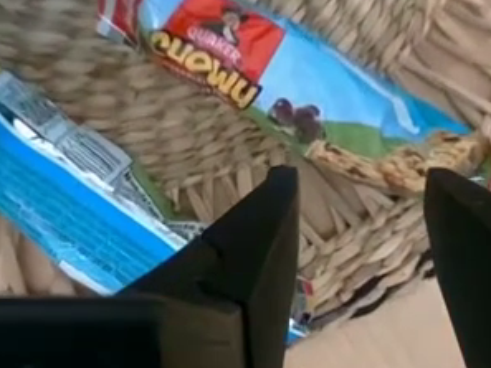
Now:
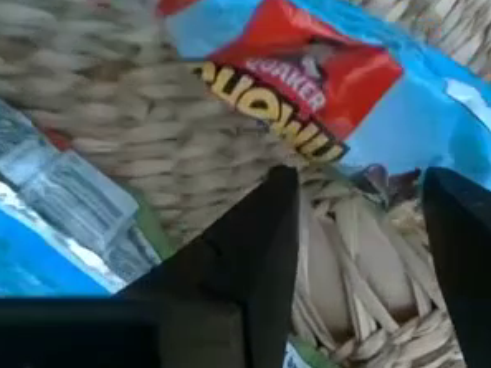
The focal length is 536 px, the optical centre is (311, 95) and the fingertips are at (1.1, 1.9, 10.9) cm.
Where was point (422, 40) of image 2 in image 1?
[316, 35]
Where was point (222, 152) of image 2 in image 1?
[188, 122]
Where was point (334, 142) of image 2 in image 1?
[251, 84]
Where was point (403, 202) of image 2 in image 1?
[315, 140]
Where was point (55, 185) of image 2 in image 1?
[76, 143]
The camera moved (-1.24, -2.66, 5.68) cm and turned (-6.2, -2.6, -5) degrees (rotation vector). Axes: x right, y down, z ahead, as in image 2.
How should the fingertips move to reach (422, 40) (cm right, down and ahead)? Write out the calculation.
Same point in image 1: (316, 35)
Lens distortion: small
Corrected for the turn = (316, 35) rotated by (6.2, 2.6, 5) degrees = (349, -23)
Shift in x = 349 − 422 = -73 px
Pixels from centre = 349 − 311 = 38 px
Depth = (focal length × move right − pixels from centre × move ahead) ÷ shift = (536 × (-1.24) − 38 × 5.68) ÷ (-73) = (-664.64 − 215.84) ÷ (-73) = -880.48 ÷ (-73) = 12.1 cm
Right of the camera = (x − centre x) × depth ÷ focal length = (422 − 311) × 12.1 ÷ 536 = 2.5 cm
Down from the camera = (y − centre y) × depth ÷ focal length = (40 − 95) × 12.1 ÷ 536 = -1.2 cm
Offset = (right, down, depth) − fingertips = (2.5, -1.2, 12.1) − (1.1, 1.9, 10.9) = (1.4, -3.1, 1.2) cm
Between the fingers? no
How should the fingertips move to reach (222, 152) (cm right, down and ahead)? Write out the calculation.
Same point in image 1: (188, 122)
Lens distortion: small
Corrected for the turn = (188, 122) rotated by (6.2, 2.6, 5) degrees = (214, 54)
Shift in y = 54 − 152 = -98 px
Pixels from centre = 54 − 95 = -41 px
Depth = (focal length × move down − pixels from centre × move ahead) ÷ shift = (536 × (-2.66) − (-41) × 5.68) ÷ (-98) = (-1425.76 − (-232.88)) ÷ (-98) = -1192.88 ÷ (-98) = 12.2 cm
Right of the camera = (x − centre x) × depth ÷ focal length = (222 − 311) × 12.2 ÷ 536 = -2.0 cm
Down from the camera = (y − centre y) × depth ÷ focal length = (152 − 95) × 12.2 ÷ 536 = 1.3 cm
Offset = (right, down, depth) − fingertips = (-2.0, 1.3, 12.2) − (1.1, 1.9, 10.9) = (-3.1, -0.6, 1.3) cm
Between the fingers? maybe
